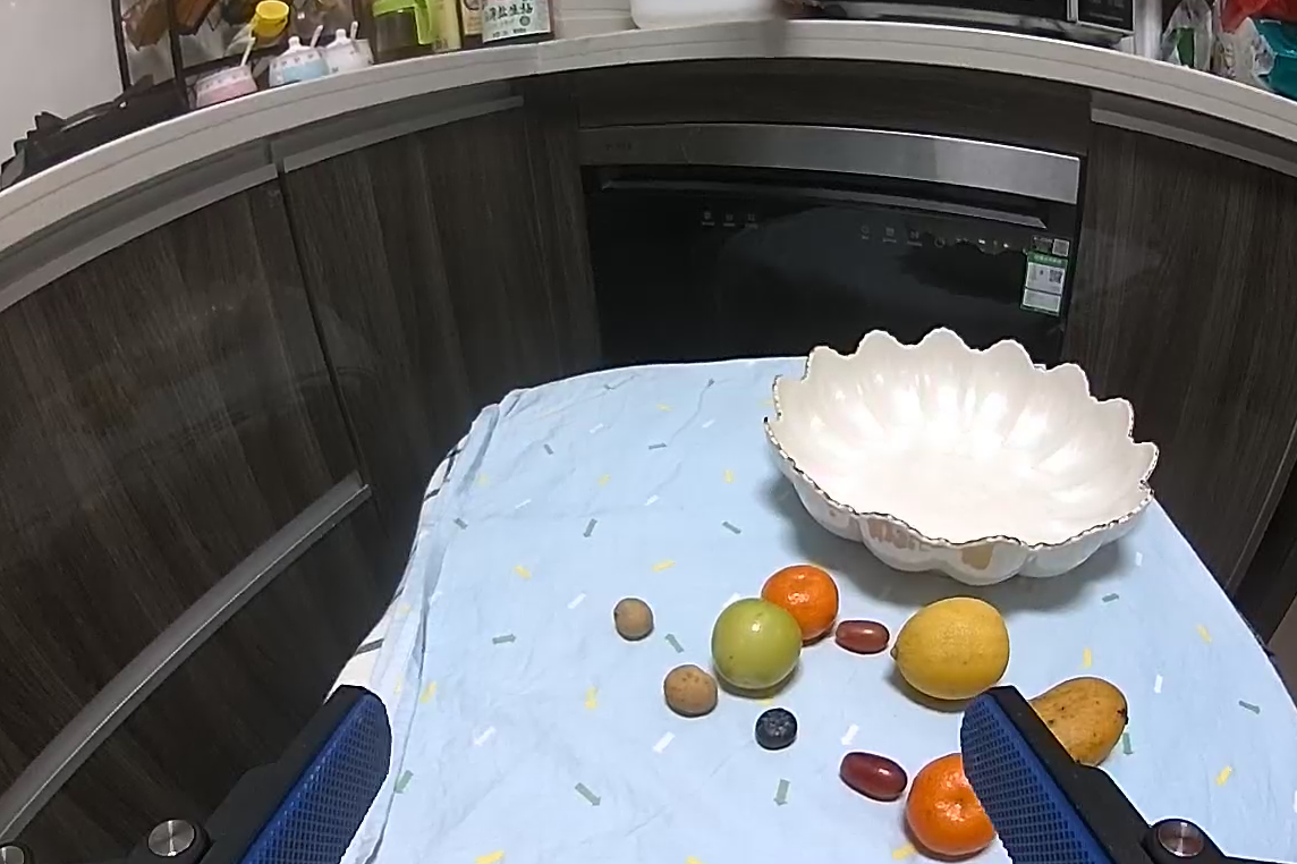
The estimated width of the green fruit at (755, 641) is 46mm.
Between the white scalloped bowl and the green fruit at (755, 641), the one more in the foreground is the green fruit.
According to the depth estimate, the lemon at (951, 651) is 325mm from the camera.
